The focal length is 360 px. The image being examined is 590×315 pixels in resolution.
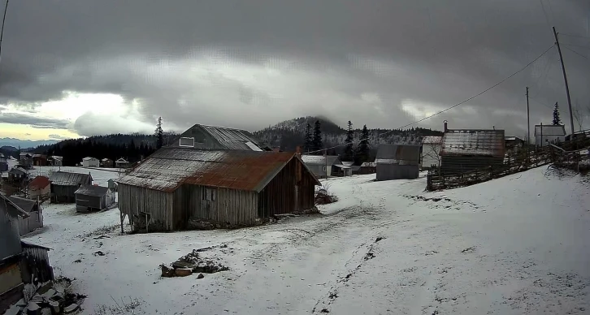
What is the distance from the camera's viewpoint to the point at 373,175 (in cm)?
6025

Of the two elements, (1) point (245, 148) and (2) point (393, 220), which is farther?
(1) point (245, 148)

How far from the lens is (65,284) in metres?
14.5

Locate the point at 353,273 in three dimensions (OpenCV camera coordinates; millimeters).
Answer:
(2013, 4011, 12469)

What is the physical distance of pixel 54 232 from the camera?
37.7 metres

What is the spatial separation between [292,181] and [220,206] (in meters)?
5.34

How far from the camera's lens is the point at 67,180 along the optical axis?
64000 millimetres

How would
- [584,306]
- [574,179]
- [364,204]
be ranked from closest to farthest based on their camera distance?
1. [584,306]
2. [574,179]
3. [364,204]

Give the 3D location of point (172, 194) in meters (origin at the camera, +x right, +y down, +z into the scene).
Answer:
(-8.68, 2.63, 25.56)

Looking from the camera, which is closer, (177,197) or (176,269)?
(176,269)

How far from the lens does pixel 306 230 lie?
19500 mm

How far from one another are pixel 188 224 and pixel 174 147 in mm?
11133

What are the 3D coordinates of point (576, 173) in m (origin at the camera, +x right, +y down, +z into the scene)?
(15.13, 0.85, 19.34)

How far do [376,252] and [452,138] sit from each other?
2905cm

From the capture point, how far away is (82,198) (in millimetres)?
53438

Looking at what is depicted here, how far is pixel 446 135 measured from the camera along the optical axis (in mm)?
39938

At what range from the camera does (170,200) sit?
25625mm

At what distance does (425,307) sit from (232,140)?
142 feet

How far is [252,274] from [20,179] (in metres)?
86.5

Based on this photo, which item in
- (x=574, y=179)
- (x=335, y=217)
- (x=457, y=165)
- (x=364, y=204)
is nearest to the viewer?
(x=574, y=179)

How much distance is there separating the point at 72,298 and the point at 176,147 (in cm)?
2240

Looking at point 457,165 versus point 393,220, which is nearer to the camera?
point 393,220

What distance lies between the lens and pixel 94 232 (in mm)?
31781
